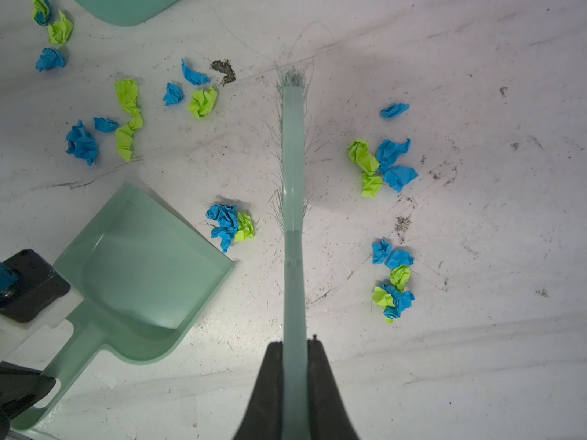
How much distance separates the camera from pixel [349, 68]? ~0.267 metres
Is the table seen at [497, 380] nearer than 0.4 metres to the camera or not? yes
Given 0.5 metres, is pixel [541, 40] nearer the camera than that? yes
